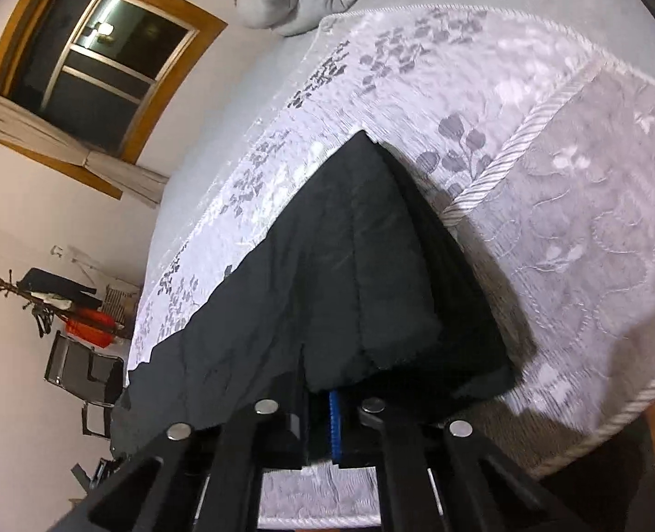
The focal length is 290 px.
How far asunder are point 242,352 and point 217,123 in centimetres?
127.5

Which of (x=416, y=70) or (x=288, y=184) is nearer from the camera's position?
(x=416, y=70)

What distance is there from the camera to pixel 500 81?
0.148m

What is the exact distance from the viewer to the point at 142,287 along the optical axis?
264.4 cm

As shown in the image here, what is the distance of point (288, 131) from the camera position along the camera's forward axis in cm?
42.0

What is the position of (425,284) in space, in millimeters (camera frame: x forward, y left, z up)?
(117, -42, -8)

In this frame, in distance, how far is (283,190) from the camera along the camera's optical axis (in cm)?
32.9

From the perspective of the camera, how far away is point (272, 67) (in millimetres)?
859

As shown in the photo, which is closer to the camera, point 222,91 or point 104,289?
point 222,91

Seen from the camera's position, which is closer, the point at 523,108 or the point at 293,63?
the point at 523,108

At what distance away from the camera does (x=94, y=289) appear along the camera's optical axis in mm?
1692

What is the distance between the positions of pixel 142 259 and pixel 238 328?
2908mm

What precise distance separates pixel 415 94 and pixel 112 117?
8.137 feet

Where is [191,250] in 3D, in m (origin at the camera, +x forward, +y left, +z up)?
(0.592, 0.310, 0.039)

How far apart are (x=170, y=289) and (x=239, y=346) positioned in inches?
18.28

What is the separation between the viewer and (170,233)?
3.065ft

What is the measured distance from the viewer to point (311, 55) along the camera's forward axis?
1.770ft
